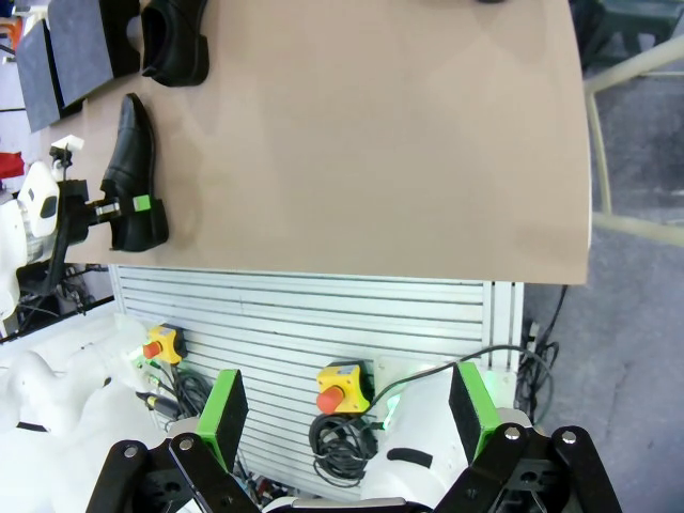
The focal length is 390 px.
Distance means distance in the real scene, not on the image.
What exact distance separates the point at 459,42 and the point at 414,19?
0.058 m

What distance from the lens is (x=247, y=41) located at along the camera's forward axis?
46.7cm

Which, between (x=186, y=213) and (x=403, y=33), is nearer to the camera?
(x=403, y=33)

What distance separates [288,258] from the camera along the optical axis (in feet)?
1.725

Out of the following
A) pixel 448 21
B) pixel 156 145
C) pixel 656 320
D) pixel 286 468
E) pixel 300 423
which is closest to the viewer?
pixel 448 21

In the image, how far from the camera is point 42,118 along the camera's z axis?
0.666 metres

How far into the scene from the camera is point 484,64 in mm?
353

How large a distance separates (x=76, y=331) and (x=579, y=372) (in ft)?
5.605

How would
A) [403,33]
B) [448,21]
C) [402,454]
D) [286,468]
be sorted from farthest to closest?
[286,468], [402,454], [403,33], [448,21]

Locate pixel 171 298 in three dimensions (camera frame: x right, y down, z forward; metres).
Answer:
(-0.415, 0.087, 0.891)

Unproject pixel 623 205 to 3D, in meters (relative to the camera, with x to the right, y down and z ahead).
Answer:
(0.918, -0.187, 1.017)

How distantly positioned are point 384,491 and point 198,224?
469 millimetres

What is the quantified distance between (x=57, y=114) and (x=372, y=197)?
0.716m

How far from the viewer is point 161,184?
607mm

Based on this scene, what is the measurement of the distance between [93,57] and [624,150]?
4.660 ft

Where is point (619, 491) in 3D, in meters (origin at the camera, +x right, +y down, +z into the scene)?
(1.221, 0.998, 1.164)

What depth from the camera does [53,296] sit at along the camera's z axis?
9.166ft

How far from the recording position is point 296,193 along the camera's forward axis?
0.494 metres

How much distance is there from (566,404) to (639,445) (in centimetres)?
42.6

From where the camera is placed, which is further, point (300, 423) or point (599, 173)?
point (599, 173)

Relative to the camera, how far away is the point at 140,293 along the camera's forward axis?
95.3cm

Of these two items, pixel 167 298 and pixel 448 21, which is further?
pixel 167 298

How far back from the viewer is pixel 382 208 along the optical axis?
447 mm
